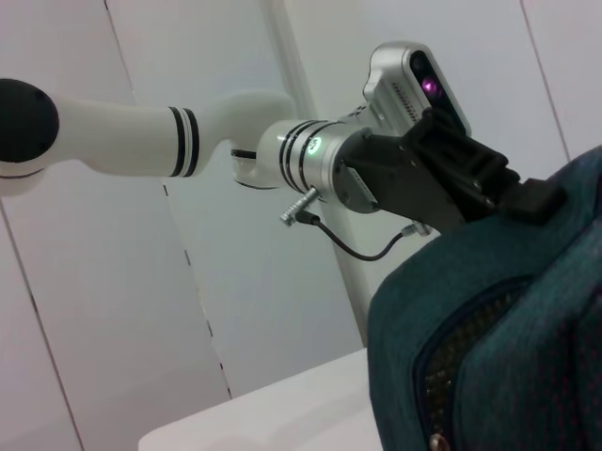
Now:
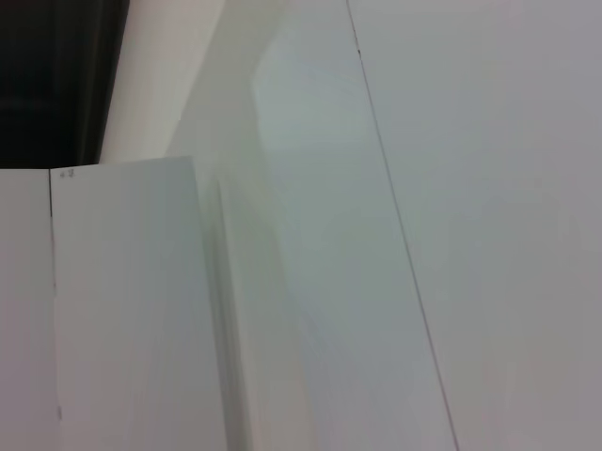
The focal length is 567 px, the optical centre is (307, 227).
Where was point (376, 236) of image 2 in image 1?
out of view
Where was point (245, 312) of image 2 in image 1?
[313, 53]
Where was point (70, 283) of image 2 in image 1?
[137, 54]
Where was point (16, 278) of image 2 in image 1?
[86, 56]
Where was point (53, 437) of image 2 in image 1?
[160, 194]
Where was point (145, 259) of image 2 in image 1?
[202, 19]
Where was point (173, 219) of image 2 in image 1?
out of view
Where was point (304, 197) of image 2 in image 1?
out of view
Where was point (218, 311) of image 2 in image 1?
[284, 62]
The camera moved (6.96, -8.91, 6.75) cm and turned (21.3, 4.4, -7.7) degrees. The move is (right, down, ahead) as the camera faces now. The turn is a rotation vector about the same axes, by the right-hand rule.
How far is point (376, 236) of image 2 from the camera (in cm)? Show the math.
In image 1: out of view, so can't triangulate
Depth by eye ≈ 75.0 cm
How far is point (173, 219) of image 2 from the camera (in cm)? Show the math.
In image 1: out of view, so can't triangulate
Depth by eye ≈ 148.6 cm
